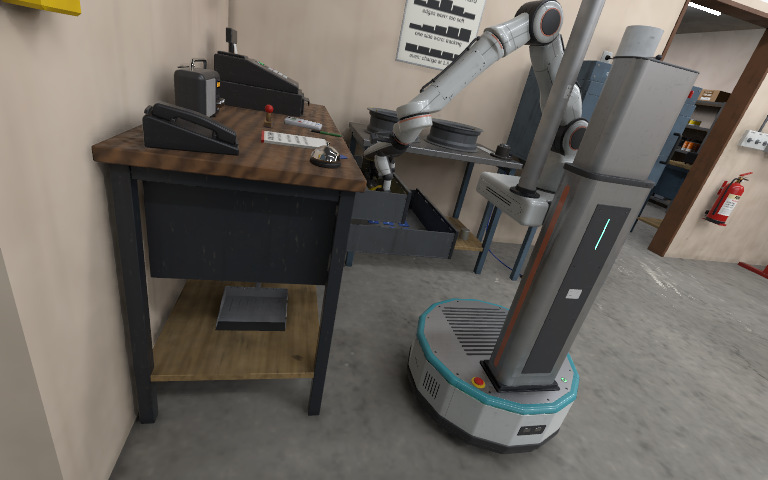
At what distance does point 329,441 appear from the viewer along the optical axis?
121.3cm

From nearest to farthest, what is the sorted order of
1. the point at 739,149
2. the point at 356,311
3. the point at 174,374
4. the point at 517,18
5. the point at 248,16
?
1. the point at 517,18
2. the point at 174,374
3. the point at 356,311
4. the point at 248,16
5. the point at 739,149

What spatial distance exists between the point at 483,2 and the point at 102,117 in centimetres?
235.0

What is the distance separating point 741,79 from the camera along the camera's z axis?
10.356ft

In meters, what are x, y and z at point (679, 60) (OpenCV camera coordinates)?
(4.993, -3.033, 6.141)

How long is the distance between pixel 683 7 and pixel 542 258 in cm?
289.1

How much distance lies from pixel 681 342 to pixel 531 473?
1659mm

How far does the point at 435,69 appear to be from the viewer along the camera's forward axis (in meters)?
2.459

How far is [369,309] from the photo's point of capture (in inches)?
76.07

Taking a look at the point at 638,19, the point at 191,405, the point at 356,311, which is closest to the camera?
the point at 191,405

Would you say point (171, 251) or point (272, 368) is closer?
point (171, 251)

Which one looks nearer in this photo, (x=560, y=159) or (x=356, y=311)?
(x=560, y=159)

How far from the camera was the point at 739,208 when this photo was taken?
143.57 inches

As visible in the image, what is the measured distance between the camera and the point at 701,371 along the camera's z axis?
6.534 feet

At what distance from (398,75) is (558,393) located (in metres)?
2.075

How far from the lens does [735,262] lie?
400.0 centimetres

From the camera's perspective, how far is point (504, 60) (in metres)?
2.533

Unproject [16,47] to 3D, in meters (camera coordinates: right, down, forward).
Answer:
(-0.550, -0.288, 0.544)

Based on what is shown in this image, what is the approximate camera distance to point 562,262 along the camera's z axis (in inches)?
40.14

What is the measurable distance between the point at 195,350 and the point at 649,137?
1460 millimetres

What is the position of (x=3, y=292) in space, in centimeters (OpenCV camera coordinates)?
(-60.2, 8.3, 57.5)

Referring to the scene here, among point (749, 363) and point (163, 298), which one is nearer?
point (163, 298)

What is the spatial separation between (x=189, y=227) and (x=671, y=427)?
203.9cm
